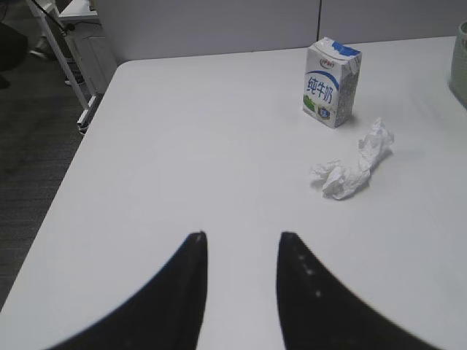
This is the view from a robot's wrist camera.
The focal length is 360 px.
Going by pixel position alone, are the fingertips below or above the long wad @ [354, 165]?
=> Below.
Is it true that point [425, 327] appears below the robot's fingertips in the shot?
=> Yes.
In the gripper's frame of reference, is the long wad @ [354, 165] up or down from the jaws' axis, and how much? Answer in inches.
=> Down 3.7in.
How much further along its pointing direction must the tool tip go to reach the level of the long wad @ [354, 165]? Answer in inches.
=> 12.8in.
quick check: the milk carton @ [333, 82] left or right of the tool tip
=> Right.
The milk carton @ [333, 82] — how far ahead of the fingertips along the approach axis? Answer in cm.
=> 37.1cm.
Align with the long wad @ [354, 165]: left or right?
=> Right.
